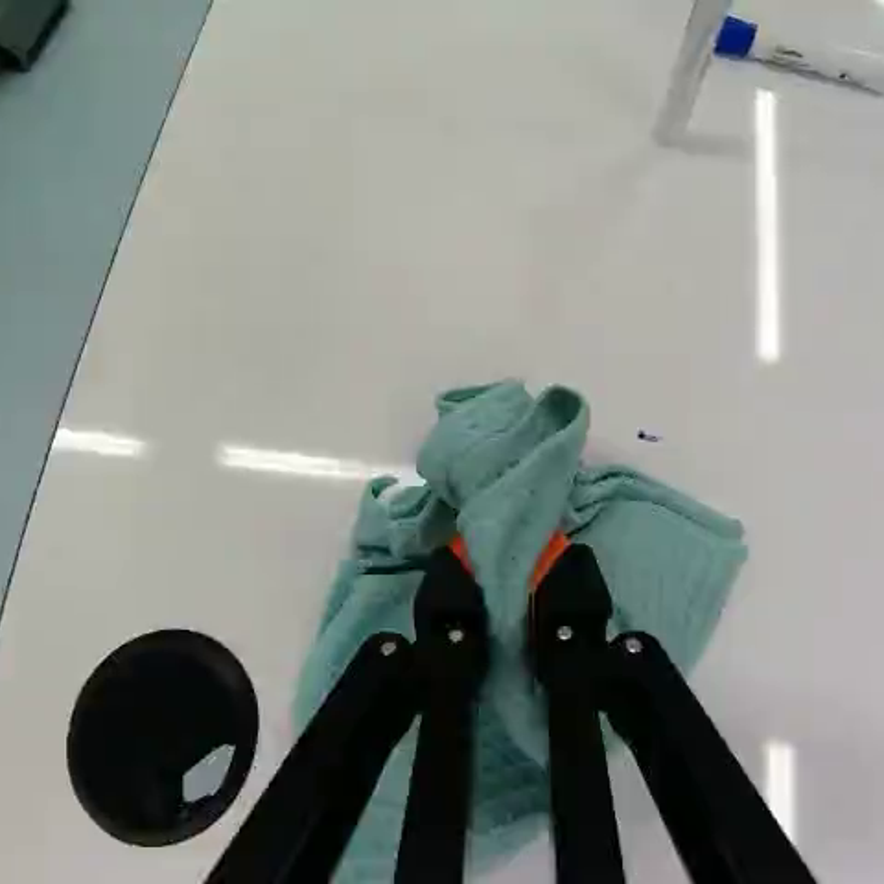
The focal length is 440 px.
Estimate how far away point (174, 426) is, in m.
0.230
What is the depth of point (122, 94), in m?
1.264
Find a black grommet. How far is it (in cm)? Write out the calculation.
Pixel: (164, 739)
Opposite edges: (162, 630), (162, 846)
Span in pixels = 846 - 630 = 216 px
True span ~ 9.1 cm
Distance = focal length * true span / span in pixels = 440 * 9.1 / 216 = 18.5 cm
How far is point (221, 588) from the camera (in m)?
0.210
